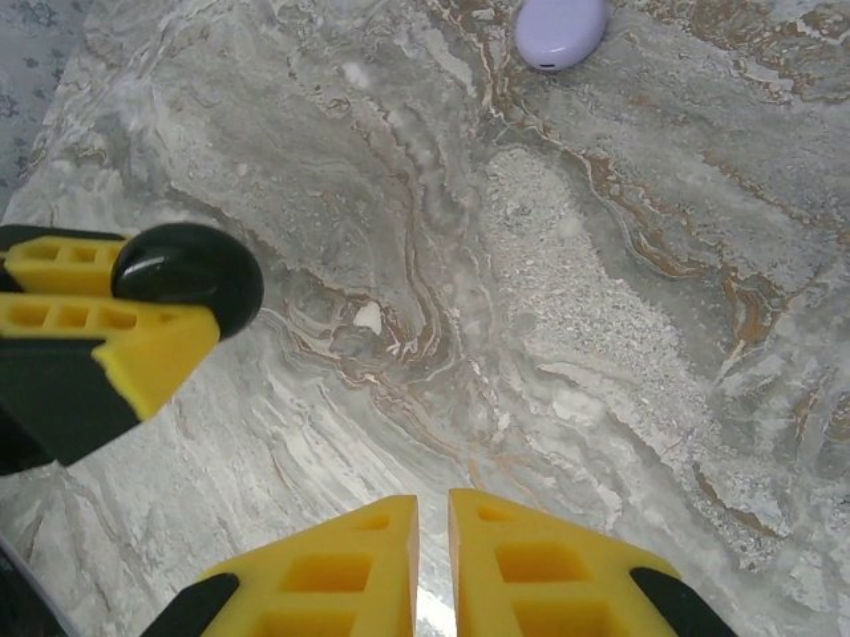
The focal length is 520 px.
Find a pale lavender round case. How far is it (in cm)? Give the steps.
Position in the image: (559, 32)
Opposite edges: (515, 35), (602, 35)
Span in the image = 602 − 515 = 87 px
Real span ≈ 4.7 cm
Depth = focal length × real span / span in the image = 520 × 4.7 / 87 = 28.1 cm
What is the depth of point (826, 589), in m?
0.193
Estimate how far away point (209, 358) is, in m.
0.374
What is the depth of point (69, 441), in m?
0.166
